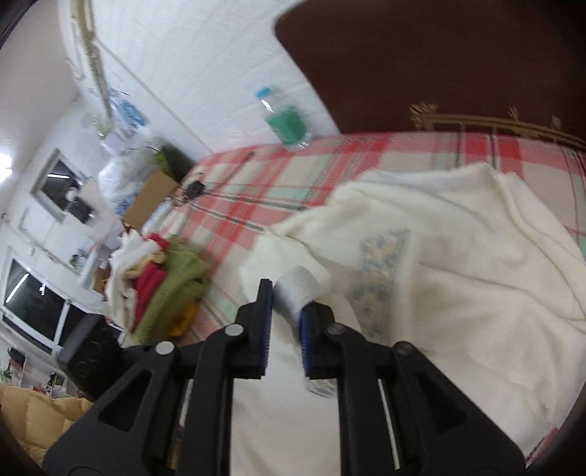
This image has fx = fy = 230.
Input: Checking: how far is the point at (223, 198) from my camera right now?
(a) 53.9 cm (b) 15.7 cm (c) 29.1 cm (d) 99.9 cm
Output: a
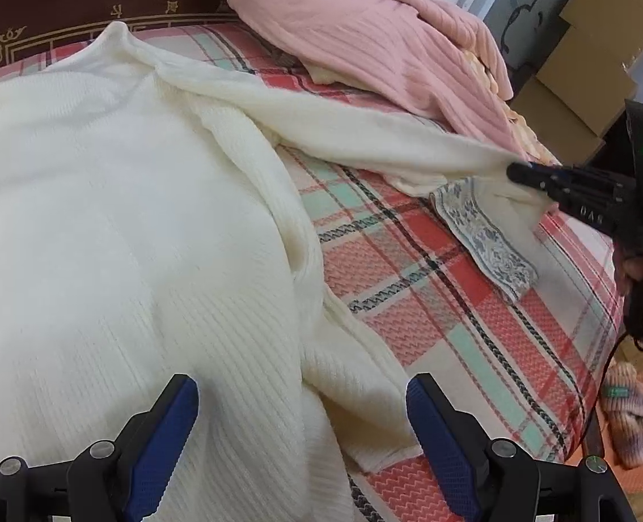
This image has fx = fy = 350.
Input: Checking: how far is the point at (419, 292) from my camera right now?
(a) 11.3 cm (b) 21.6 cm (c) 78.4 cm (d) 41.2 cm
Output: b
